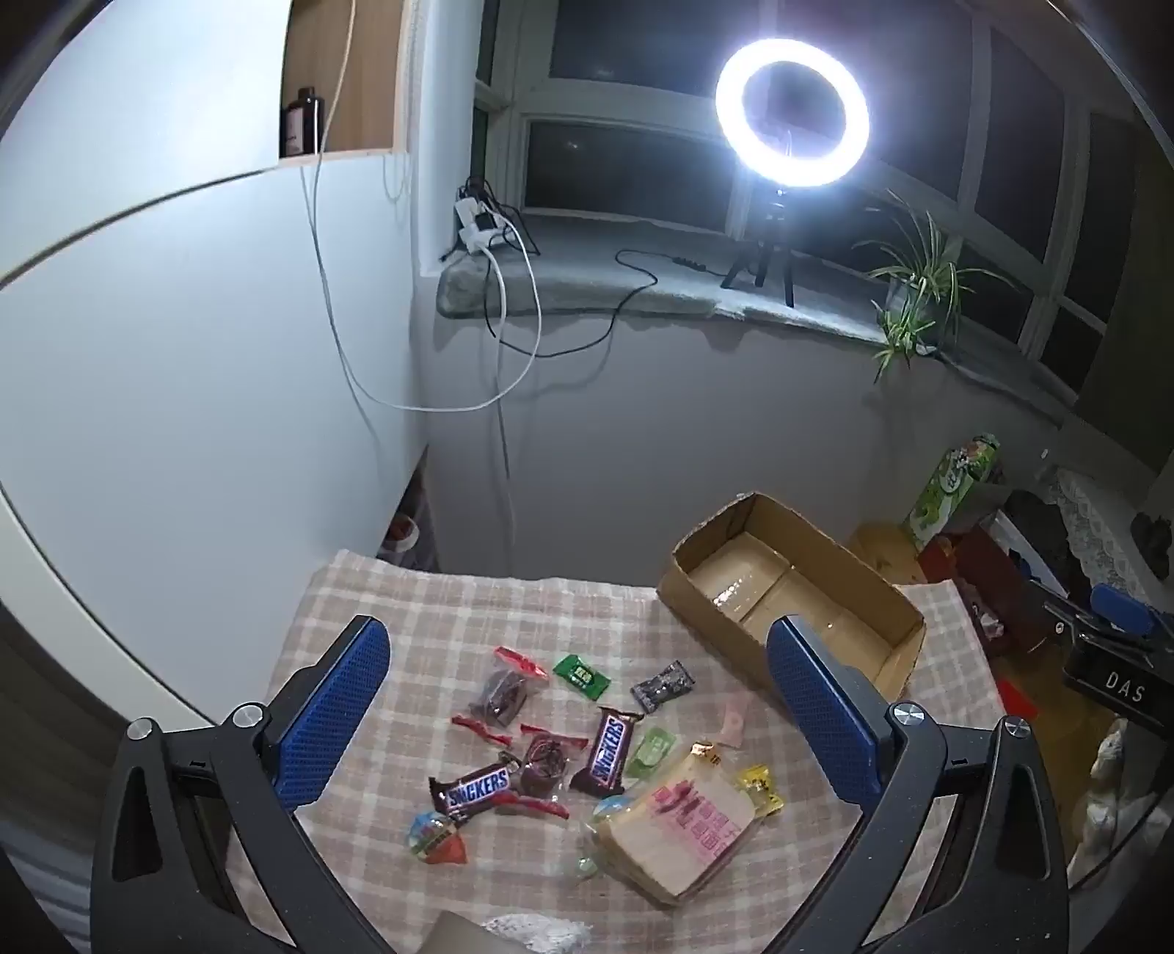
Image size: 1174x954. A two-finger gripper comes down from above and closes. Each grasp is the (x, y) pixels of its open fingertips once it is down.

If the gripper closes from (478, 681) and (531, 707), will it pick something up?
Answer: Yes

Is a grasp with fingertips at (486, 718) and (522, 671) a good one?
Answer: No

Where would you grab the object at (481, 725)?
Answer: [[477, 680], [533, 707]]

